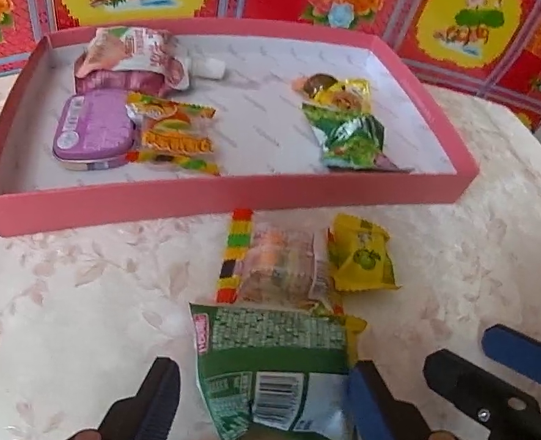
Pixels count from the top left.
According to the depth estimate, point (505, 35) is 29.6 centimeters from the camera.
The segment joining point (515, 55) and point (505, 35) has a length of 3.6 centimeters.
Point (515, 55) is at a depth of 31.9 centimeters.
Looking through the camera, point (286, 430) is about 11.3 centimeters away.
